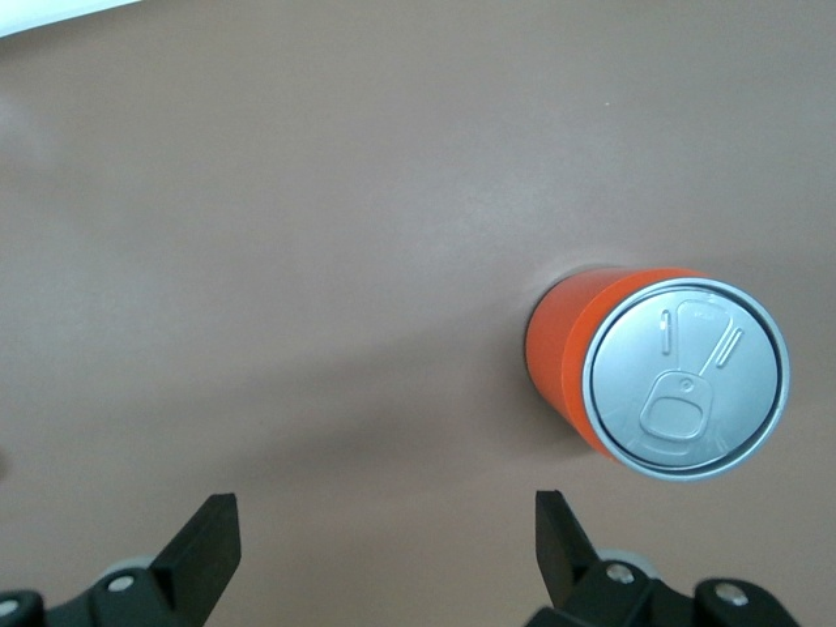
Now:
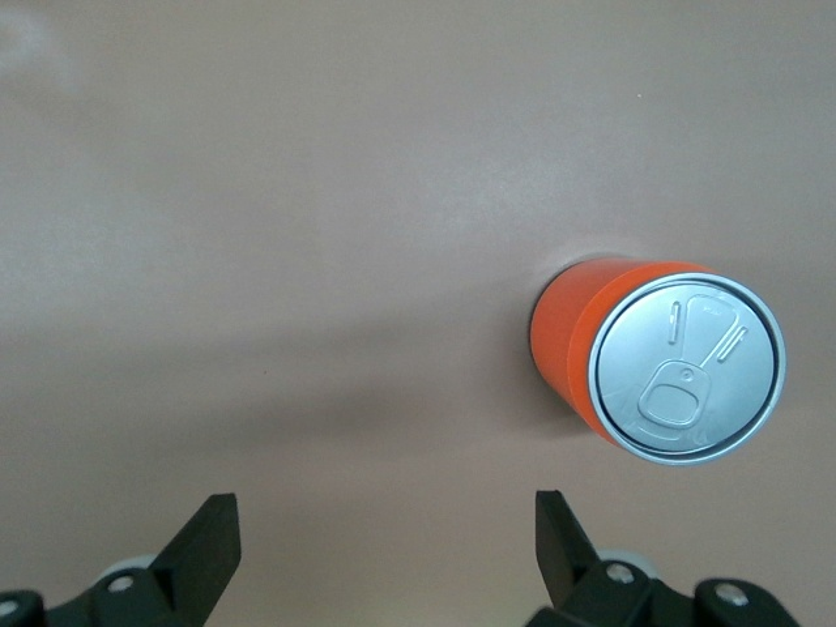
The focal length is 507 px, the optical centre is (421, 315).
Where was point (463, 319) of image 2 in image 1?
[455, 347]
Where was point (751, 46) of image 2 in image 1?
[713, 43]
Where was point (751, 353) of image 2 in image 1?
[751, 355]
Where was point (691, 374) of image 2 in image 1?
[691, 383]
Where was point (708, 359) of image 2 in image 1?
[707, 367]
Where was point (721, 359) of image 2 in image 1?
[720, 365]
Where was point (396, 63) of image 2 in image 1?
[360, 100]
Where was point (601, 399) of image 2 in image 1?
[600, 418]
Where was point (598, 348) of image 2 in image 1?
[590, 365]
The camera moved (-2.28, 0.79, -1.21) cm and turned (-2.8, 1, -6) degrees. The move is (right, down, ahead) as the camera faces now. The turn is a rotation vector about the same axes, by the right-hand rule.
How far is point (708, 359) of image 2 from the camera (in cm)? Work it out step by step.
Match in image 1: (707, 367)
Lens distortion: small
With the camera's turn undone = (707, 367) rotated by (2.8, -1, 6) degrees = (688, 370)
Parallax in x = 688 − 708 = -20 px
Pixels from centre = 688 − 421 = 267 px
Depth = (focal length × move right − pixels from centre × move ahead) / parallax = (507 × (-2.28) − 267 × (-1.21)) / (-20) = (-1155.96 − (-323.07)) / (-20) = -832.89 / (-20) = 41.6 cm
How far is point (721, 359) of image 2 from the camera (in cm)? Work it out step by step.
Match in image 1: (720, 365)
Lens distortion: small
With the camera's turn undone = (720, 365) rotated by (2.8, -1, 6) degrees = (701, 370)
Parallax in x = 701 − 721 = -20 px
Pixels from centre = 701 − 421 = 280 px
Depth = (focal length × move right − pixels from centre × move ahead) / parallax = (507 × (-2.28) − 280 × (-1.21)) / (-20) = (-1155.96 − (-338.8)) / (-20) = -817.16 / (-20) = 40.9 cm
